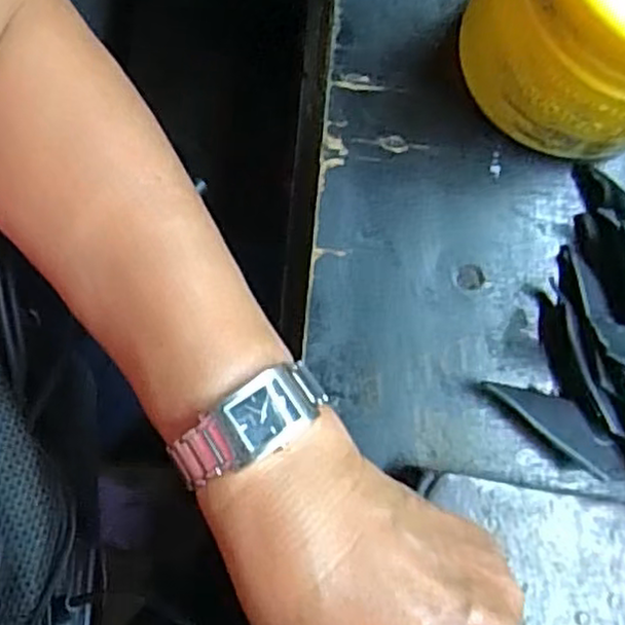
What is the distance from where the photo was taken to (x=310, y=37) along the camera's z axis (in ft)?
1.211

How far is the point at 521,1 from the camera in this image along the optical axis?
0.264 m

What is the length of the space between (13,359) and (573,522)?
0.232 metres

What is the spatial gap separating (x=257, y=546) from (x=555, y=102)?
0.188 meters

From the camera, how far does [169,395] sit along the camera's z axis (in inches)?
9.13

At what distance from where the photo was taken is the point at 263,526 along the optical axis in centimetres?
22.3

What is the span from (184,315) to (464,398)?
137mm

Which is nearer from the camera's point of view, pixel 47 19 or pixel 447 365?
pixel 47 19

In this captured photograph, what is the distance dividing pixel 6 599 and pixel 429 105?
0.273 metres

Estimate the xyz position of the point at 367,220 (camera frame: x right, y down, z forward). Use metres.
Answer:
(0.020, -0.040, 0.313)

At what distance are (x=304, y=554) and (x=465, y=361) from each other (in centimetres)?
12.8

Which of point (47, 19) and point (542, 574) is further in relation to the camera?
point (542, 574)

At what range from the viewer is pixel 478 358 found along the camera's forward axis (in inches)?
12.54

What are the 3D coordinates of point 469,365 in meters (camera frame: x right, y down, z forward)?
(0.061, 0.021, 0.318)

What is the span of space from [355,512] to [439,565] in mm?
28

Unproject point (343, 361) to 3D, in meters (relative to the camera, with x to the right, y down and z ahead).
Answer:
(0.010, 0.019, 0.308)

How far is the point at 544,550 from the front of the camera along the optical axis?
294 mm

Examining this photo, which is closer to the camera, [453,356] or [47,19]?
[47,19]

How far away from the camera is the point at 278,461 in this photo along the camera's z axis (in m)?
0.226

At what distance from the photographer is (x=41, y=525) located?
28.3 cm

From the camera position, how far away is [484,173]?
1.061 ft
